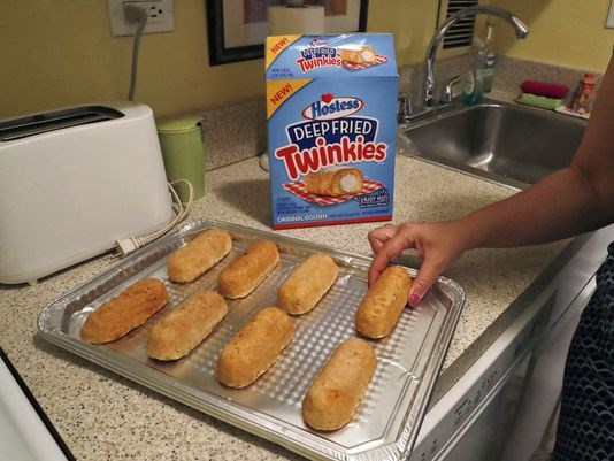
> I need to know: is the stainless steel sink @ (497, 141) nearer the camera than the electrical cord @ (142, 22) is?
no
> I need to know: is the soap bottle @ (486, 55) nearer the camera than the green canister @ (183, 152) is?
no
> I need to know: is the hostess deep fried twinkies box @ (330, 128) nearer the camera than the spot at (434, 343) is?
no
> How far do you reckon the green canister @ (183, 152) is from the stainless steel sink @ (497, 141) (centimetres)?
76.8 cm
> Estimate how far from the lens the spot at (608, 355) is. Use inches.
31.0 in
